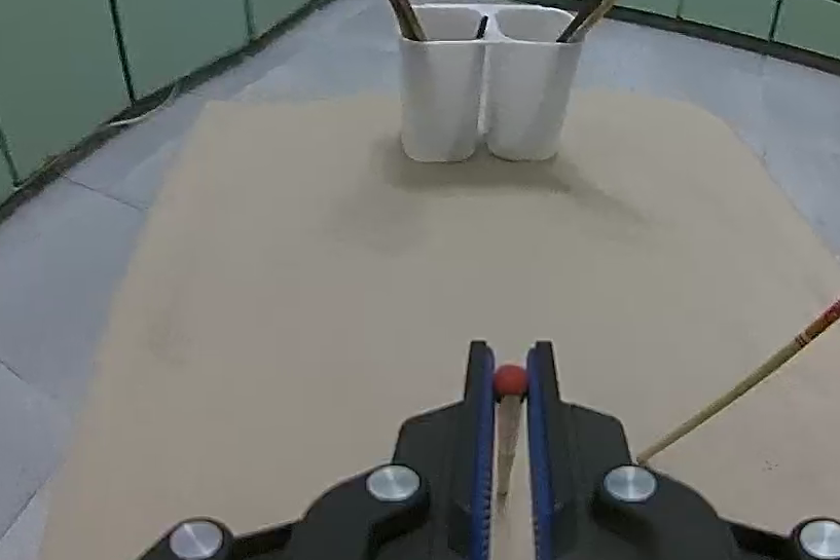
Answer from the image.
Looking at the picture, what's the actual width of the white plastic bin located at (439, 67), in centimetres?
roughly 6.6 centimetres

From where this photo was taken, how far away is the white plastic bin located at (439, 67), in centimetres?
The camera is 48.8 centimetres from the white plastic bin located at (439, 67).

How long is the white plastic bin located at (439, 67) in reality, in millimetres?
Estimated 137 millimetres.

